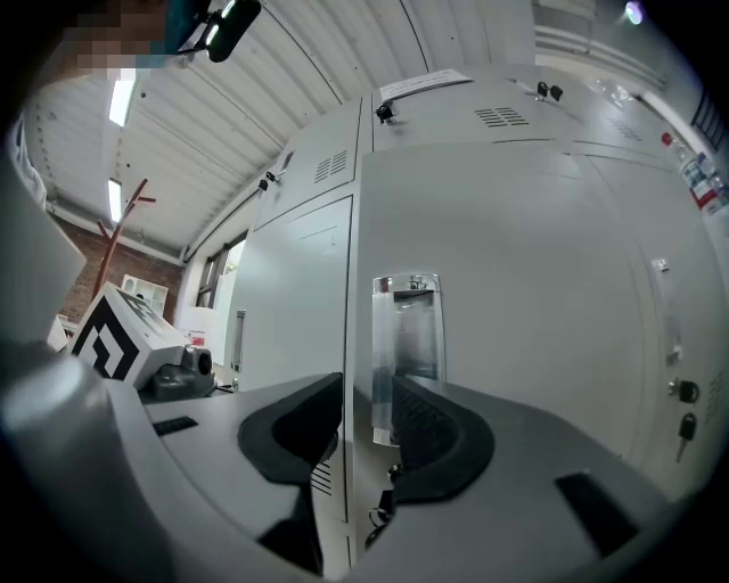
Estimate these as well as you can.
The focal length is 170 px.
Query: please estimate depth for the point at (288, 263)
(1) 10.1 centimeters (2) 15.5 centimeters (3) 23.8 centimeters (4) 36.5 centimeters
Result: (3) 23.8 centimeters
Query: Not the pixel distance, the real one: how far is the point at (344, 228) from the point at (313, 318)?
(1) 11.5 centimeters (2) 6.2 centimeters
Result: (1) 11.5 centimeters
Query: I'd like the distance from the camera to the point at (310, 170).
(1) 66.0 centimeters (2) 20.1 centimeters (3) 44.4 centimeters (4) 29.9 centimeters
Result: (4) 29.9 centimeters
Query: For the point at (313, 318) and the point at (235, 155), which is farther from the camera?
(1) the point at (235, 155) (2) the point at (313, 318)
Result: (1) the point at (235, 155)
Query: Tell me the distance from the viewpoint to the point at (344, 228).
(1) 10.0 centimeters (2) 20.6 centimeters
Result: (2) 20.6 centimeters
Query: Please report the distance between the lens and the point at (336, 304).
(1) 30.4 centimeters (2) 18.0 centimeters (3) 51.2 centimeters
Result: (2) 18.0 centimeters
